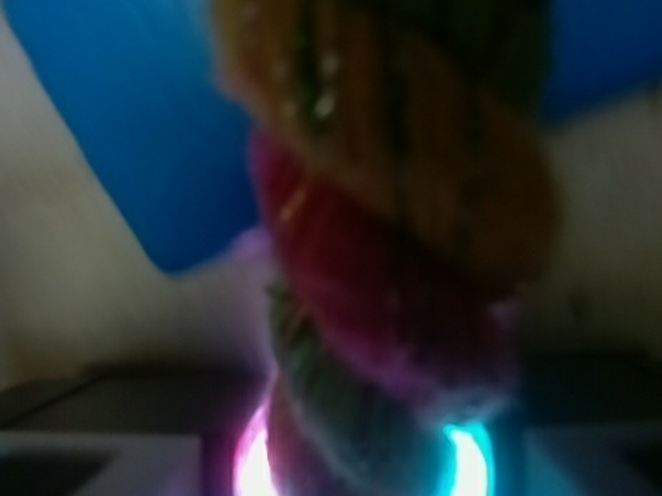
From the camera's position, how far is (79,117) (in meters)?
0.050

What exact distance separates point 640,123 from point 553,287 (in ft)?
0.070

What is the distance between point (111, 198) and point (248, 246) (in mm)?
16

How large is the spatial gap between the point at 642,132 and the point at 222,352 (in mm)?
56

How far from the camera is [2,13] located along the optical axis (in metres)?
0.046

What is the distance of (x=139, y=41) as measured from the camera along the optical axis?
4.7 centimetres

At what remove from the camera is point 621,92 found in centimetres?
4.9

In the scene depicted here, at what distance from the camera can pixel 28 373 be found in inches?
2.30

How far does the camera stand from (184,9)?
46mm

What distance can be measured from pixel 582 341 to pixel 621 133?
0.085ft

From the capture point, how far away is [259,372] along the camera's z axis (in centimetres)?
5.9

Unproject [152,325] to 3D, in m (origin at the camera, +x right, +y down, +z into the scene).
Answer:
(-0.022, 0.010, 0.057)

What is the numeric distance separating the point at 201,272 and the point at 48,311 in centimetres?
2.0

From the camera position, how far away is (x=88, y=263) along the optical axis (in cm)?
5.4

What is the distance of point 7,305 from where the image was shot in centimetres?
5.5

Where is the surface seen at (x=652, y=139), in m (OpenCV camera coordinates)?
(0.037, -0.013, 0.051)

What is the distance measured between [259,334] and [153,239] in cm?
1.7

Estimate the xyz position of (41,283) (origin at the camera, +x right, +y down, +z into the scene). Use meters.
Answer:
(-0.034, 0.004, 0.055)
